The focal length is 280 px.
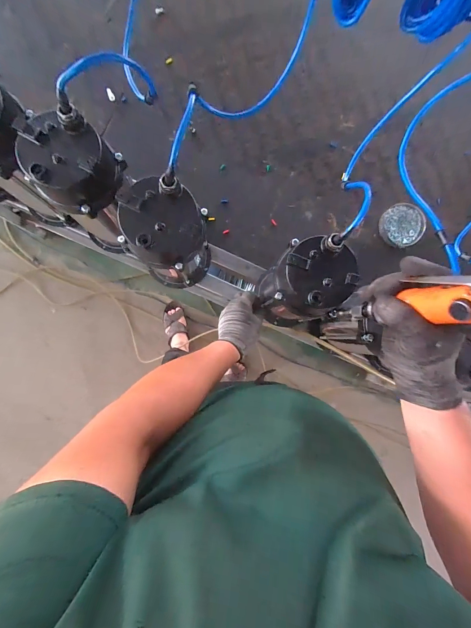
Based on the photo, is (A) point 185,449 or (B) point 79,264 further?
(B) point 79,264

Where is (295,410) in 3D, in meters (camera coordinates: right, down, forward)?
(0.075, 0.120, 0.341)

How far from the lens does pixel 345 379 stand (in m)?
1.503

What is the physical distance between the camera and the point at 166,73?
0.659 metres

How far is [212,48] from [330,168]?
39.5cm

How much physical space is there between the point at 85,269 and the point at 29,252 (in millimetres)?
244

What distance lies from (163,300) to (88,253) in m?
0.428

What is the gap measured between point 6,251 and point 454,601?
171.4 cm

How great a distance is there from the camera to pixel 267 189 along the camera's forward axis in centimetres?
66.6

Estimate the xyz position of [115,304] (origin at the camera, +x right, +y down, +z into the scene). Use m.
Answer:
(-0.566, -0.045, 1.321)

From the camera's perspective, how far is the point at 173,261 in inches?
17.12

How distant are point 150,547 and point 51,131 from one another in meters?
0.487

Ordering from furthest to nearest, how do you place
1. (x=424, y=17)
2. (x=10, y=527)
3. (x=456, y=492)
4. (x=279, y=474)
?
(x=424, y=17)
(x=456, y=492)
(x=279, y=474)
(x=10, y=527)

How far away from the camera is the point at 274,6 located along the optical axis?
65.9 cm

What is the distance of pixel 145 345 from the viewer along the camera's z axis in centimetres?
132.7

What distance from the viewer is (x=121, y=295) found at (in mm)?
1327

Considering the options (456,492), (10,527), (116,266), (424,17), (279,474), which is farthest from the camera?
(116,266)

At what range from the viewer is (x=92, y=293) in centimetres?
133.1

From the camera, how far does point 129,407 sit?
30.4 cm

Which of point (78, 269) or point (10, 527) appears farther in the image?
point (78, 269)

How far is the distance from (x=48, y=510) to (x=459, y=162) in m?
1.043

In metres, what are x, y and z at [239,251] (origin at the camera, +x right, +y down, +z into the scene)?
(0.010, -0.149, 0.667)
